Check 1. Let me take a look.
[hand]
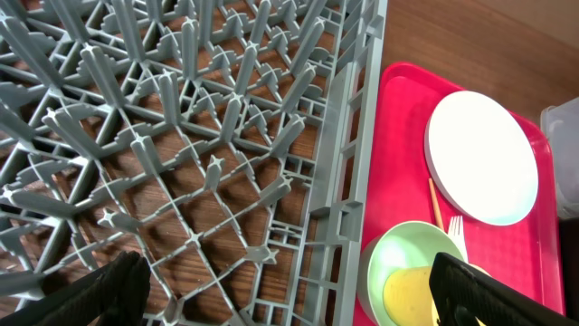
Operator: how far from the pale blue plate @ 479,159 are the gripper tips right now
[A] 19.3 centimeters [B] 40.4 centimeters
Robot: B
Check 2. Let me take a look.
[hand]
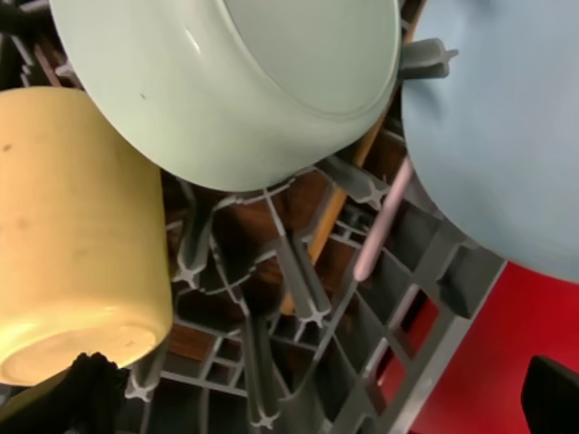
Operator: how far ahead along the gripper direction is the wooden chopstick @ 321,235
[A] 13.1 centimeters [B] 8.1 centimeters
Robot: A
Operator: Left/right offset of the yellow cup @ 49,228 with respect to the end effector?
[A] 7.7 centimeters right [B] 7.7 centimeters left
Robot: B
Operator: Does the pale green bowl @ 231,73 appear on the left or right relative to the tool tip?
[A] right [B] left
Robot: B
